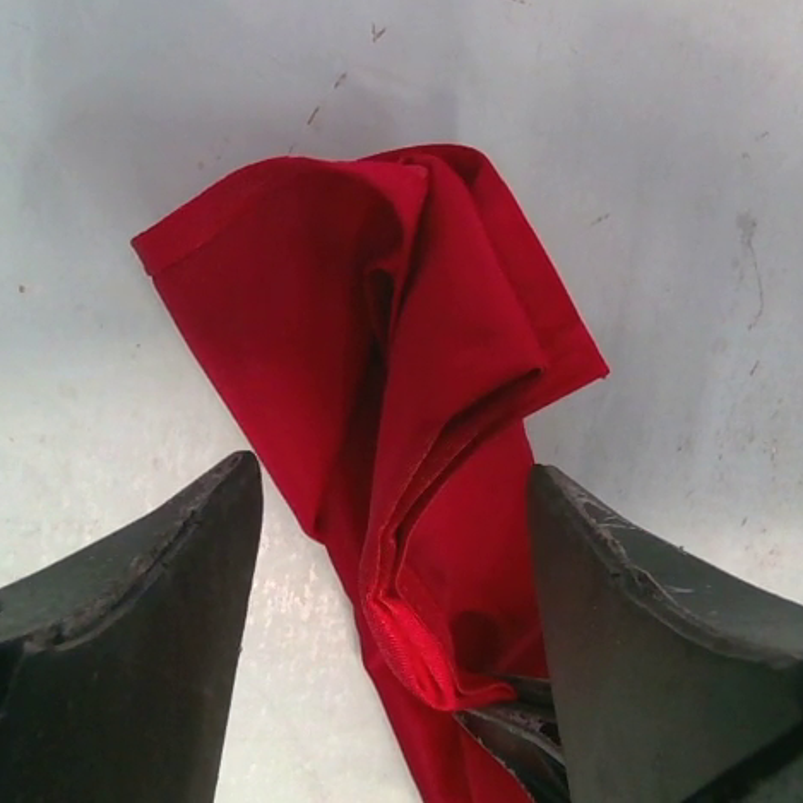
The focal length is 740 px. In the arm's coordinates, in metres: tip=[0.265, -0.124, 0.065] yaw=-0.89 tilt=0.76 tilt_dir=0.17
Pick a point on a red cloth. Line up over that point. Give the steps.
Red cloth: pixel (355, 276)
Going straight down, the gripper lands at: (361, 460)
Offset right in the picture ≈ 0.009 m
Offset up in the picture ≈ 0.038 m
Picture right, in the arm's axes = (cos(yaw), sin(yaw)) = (cos(-0.89), sin(-0.89)) = (0.629, -0.777)
Picture up, in the arm's axes = (-sin(yaw), cos(yaw)) = (0.777, 0.629)
Move = offset right × picture right + offset up × picture up = 0.009 × (0.629, -0.777) + 0.038 × (0.777, 0.629) = (0.035, 0.017) m
New position = tip + move = (0.265, -0.124) + (0.035, 0.017) = (0.300, -0.107) m
Distance to move = √(0.035² + 0.017²) = 0.039 m
Lined up to begin with (within 0.02 m)? 0.039 ≥ 0.02, so no
